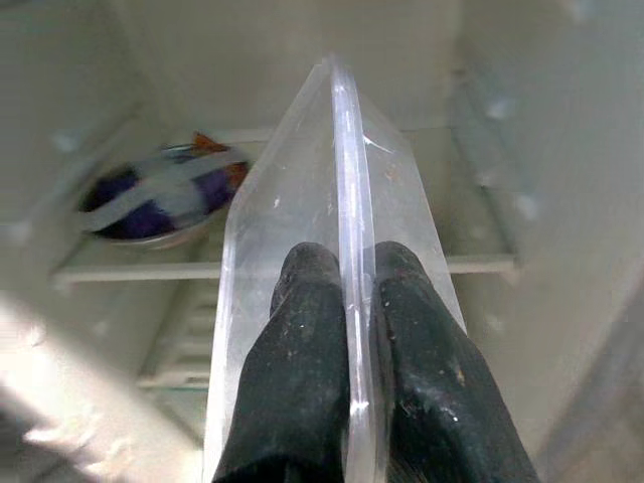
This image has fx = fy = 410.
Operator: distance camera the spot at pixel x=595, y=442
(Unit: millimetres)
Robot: 210 mm.
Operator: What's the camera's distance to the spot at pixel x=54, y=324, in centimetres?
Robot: 34.8 cm.
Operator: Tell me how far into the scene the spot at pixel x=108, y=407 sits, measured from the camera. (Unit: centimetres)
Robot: 40.9 cm.
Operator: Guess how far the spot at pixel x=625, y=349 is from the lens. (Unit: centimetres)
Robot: 18.1 cm.
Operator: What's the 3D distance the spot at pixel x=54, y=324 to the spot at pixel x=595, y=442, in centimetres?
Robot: 40.0 cm.
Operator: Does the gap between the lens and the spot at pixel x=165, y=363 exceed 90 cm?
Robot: No.
